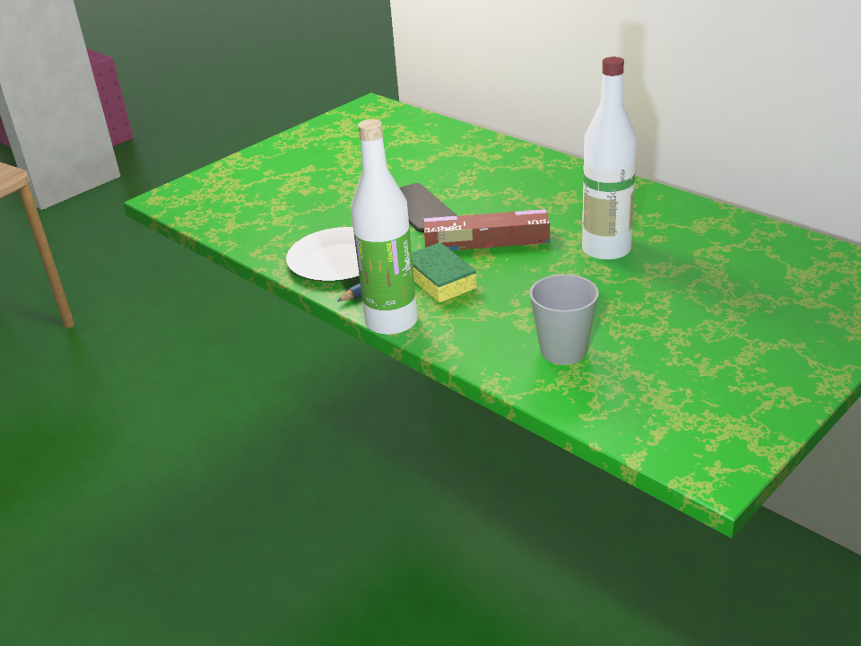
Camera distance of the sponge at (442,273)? 148 cm
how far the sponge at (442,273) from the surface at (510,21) 69 cm
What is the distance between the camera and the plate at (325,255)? 160 cm
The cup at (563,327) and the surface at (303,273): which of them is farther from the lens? The surface at (303,273)
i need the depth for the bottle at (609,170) 146 cm
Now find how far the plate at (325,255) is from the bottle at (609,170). 47 cm
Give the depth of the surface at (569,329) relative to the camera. 129 cm
